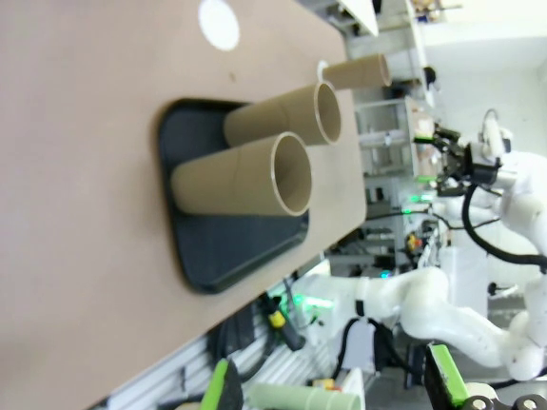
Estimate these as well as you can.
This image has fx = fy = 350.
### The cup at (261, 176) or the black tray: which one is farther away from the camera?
The black tray.

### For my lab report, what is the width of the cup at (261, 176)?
Around 7.3cm.

